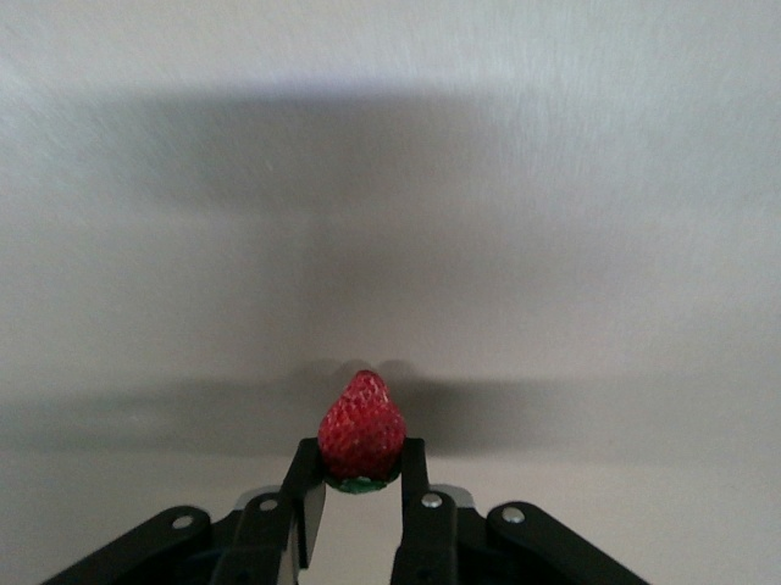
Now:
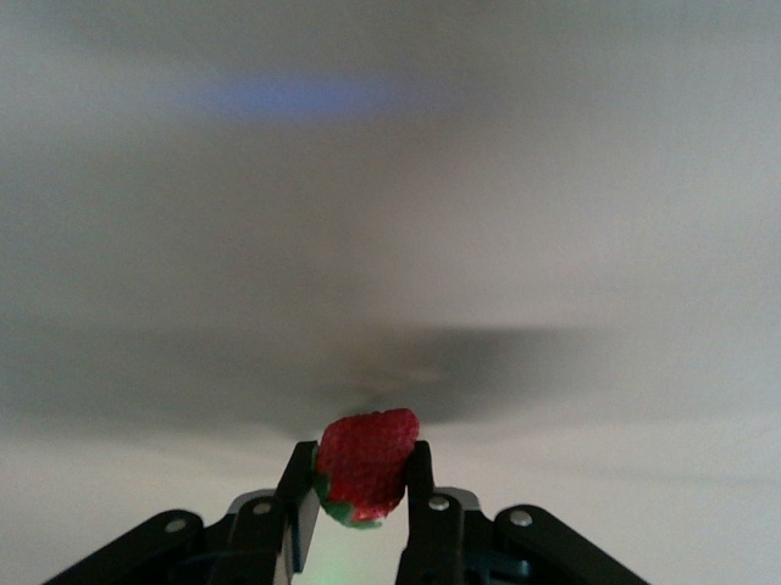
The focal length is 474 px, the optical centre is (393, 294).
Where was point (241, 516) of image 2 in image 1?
on the gripper
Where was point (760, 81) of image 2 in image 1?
[718, 469]
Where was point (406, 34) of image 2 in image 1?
[531, 442]
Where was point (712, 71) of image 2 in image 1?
[692, 463]
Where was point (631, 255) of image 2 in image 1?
[659, 553]
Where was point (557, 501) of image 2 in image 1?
out of view
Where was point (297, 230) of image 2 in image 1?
hidden
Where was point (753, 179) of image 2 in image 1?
[726, 514]
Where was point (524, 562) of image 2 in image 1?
on the gripper
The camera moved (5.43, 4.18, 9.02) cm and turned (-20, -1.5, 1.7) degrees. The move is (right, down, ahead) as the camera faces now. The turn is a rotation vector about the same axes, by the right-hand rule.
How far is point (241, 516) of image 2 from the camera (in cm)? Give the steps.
Match in image 1: it moves with the camera, so can't triangulate
Depth by eye ~ 11.3 cm
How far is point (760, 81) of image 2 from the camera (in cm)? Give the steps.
Match in image 1: (718, 469)
Lens distortion: small
Without the rotation = (718, 469) rotated by (20, 1.5, -1.7) degrees = (719, 288)
Disparity in y = 288 - 81 = 207 px
Pixels from centre = 288 - 294 = -6 px
Depth = (focal length * move down - pixels from centre * move ahead) / disparity = (474 * 4.18 - (-6) * 9.02) / 207 = (1981.32 - (-54.12)) / 207 = 2035.44 / 207 = 9.8 cm
